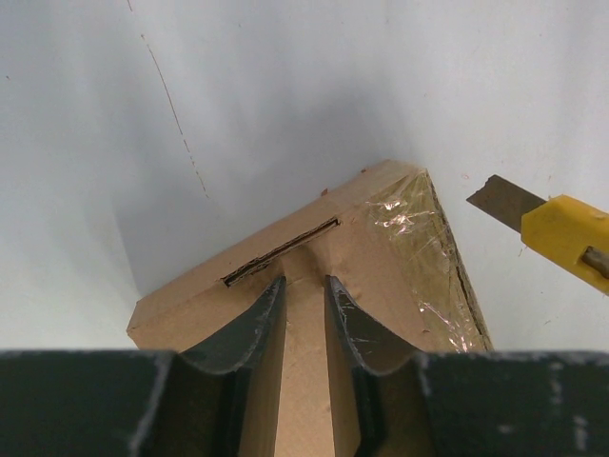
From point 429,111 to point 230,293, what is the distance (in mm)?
127

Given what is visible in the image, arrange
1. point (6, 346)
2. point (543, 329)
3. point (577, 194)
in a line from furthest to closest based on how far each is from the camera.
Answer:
point (543, 329)
point (577, 194)
point (6, 346)

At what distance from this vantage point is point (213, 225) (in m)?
0.165

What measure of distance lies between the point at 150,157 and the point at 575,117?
0.224 metres

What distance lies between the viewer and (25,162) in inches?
5.43

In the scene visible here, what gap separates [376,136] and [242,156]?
64 millimetres

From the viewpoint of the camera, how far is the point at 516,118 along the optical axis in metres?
0.196

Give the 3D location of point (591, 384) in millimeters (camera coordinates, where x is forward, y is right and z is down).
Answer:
(32, 25, 13)

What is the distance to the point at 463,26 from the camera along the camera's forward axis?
0.570 feet

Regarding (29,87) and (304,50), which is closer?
(29,87)

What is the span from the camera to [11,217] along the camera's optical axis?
14.1 cm

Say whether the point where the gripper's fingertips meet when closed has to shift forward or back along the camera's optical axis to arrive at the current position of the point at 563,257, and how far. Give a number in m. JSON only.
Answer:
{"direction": "back", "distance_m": 0.044}

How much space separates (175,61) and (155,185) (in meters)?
0.049

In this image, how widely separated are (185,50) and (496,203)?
126 mm

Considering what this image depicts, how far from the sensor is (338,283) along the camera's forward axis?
13.3cm

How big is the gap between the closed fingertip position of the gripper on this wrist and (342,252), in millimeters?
18

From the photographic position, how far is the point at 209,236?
0.166 metres

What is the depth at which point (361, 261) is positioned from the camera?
15.3 cm

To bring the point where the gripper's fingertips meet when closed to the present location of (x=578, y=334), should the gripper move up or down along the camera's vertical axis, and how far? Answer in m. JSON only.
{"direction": "down", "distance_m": 0.055}

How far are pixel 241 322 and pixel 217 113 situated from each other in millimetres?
94

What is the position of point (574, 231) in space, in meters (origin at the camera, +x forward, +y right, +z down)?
(0.101, 0.073, 0.000)

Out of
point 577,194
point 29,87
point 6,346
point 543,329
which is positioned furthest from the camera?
point 543,329

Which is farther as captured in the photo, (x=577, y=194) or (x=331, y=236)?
(x=577, y=194)

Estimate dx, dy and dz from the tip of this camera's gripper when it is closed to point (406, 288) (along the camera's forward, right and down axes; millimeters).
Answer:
(13, 45, 7)

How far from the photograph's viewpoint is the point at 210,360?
0.070 m

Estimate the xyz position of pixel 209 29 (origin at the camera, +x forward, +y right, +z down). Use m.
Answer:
(0.144, -0.038, -0.079)

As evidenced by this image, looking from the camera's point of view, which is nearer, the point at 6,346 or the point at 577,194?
the point at 6,346
